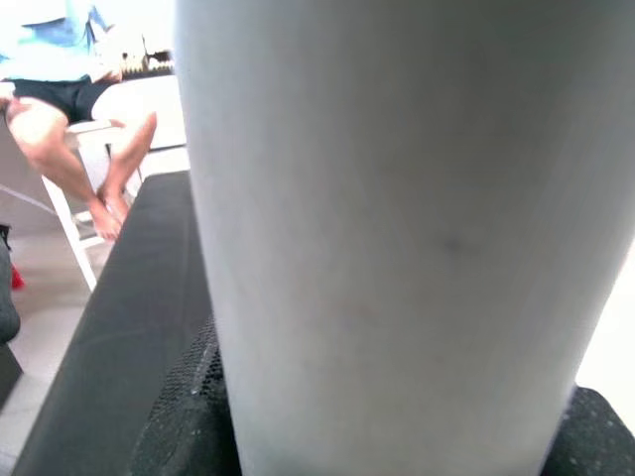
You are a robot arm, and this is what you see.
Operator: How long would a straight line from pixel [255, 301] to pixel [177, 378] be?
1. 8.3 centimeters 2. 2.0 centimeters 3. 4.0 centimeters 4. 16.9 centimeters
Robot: 2
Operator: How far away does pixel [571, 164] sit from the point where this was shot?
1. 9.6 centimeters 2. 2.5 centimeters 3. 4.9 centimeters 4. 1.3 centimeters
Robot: 3
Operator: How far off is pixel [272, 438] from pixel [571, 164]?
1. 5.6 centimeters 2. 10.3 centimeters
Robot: 1
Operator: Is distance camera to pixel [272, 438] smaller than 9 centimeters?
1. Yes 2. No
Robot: 1
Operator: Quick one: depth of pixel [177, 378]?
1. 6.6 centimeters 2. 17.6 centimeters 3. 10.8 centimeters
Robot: 1
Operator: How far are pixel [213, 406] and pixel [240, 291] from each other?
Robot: 1.8 centimeters
